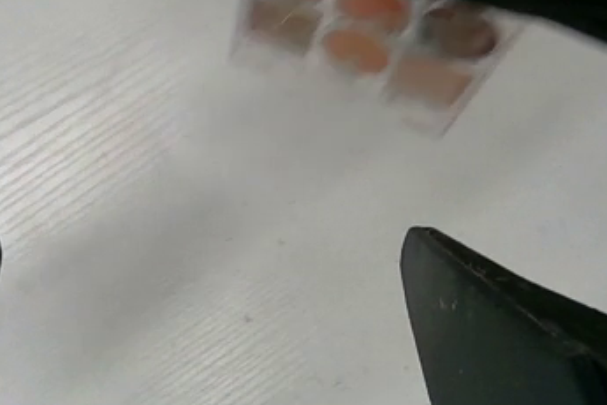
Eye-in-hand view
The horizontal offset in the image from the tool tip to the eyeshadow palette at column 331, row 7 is 1.2 in right.
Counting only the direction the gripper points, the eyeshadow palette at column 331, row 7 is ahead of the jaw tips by 2.2 in.
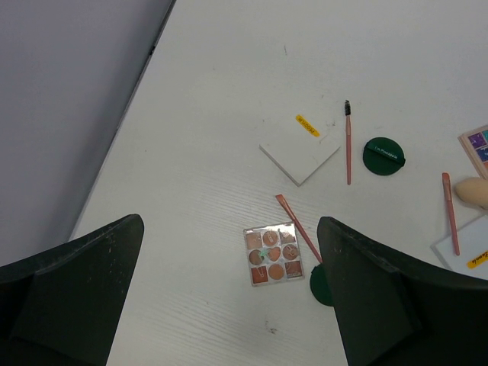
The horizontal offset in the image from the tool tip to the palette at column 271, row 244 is 1.7 in right.
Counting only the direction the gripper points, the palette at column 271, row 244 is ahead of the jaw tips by 3.9 in.
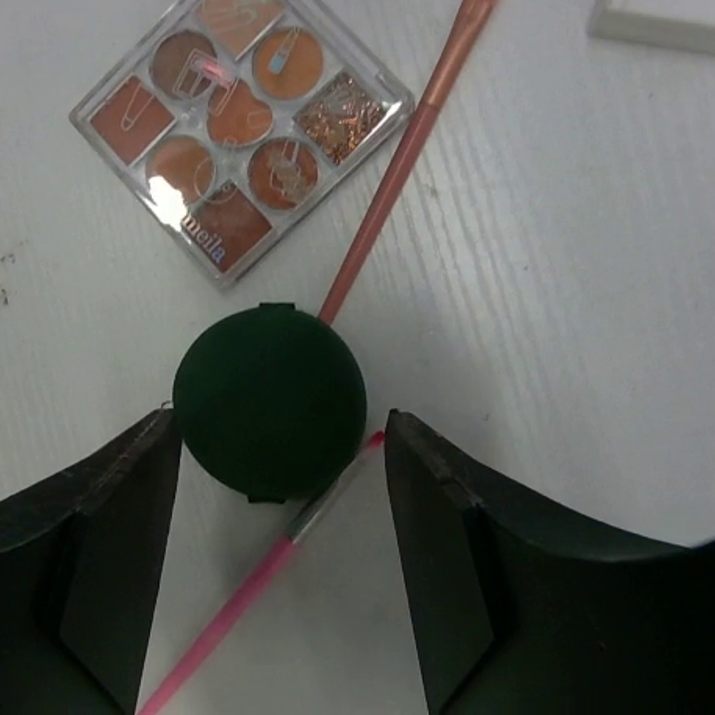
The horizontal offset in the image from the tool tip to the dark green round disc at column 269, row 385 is 0.1 in left.
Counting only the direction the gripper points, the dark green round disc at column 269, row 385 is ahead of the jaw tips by 0.5 in.
